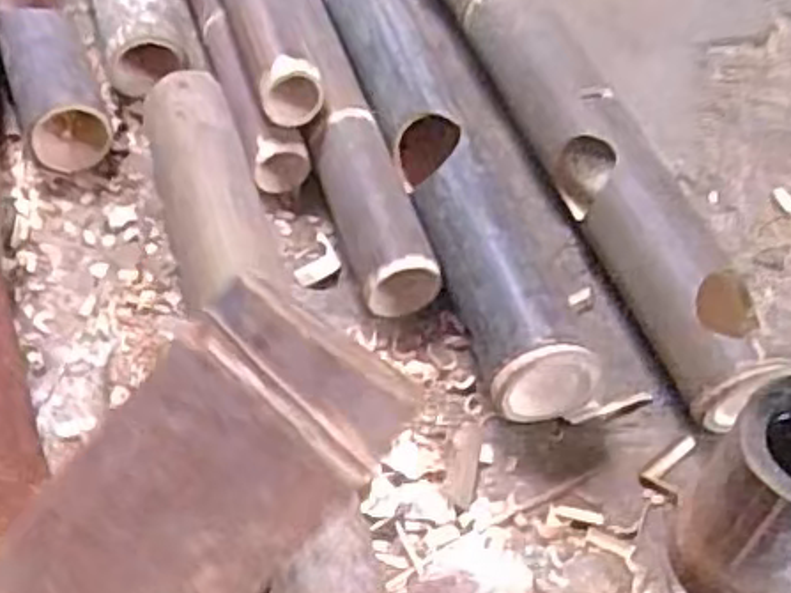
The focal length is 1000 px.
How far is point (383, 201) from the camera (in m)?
0.792
